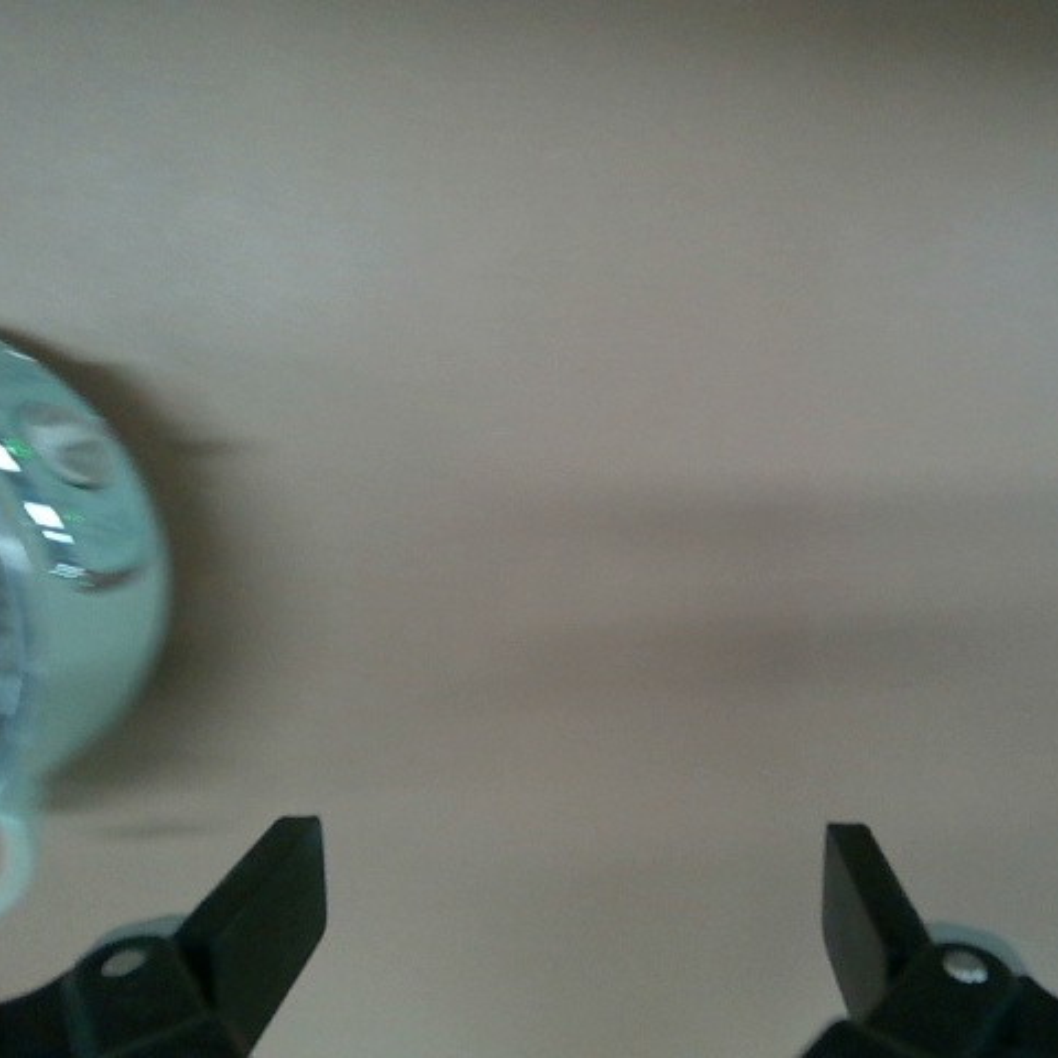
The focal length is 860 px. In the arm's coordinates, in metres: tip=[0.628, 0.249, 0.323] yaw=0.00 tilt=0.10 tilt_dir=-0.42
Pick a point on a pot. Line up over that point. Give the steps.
Pot: at (14, 642)
Going straight down, the gripper lands at: (559, 547)
Error right in the picture ≈ -0.215 m
Error up in the picture ≈ -0.007 m
Picture right, in the arm's axes = (cos(yaw), sin(yaw)) = (cos(0.00), sin(0.00)) = (1.000, 0.000)
Picture up, in the arm's axes = (-sin(yaw), cos(yaw)) = (0.000, 1.000)
Move = error right * picture right + error up * picture up = -0.215 * (1.000, 0.000) + (-0.007) * (0.000, 1.000) = (-0.215, -0.007) m
Goal = tip + move = (0.628, 0.249) + (-0.215, -0.007) = (0.413, 0.242) m
Distance to move = sqrt((-0.215)^2 + (-0.007)^2) = 0.215 m
Lined up to begin with (within 0.02 m)? 0.215 >= 0.02, so no
